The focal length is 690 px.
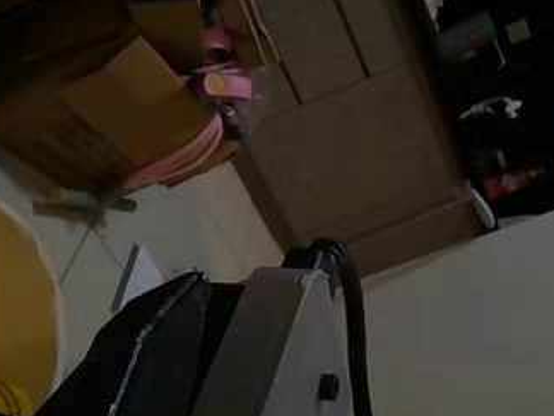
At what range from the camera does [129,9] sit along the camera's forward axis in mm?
962

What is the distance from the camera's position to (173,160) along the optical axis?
3.563ft

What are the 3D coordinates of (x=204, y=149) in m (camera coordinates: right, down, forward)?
(-0.111, -0.091, 1.095)

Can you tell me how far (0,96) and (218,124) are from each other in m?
0.303

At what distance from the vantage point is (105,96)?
39.92 inches

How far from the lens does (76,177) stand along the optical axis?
1152 mm

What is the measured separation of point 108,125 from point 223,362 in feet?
3.229

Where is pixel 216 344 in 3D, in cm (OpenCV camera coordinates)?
(-1.1, 2.5, 12.9)

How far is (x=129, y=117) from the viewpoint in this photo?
105.0 cm

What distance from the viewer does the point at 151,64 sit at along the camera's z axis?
975 mm

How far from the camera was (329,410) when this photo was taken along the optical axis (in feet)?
0.465

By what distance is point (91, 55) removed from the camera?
971 mm

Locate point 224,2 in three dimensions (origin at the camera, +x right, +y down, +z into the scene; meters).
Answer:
(-0.080, -0.323, 1.096)

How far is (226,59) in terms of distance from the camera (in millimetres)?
1104
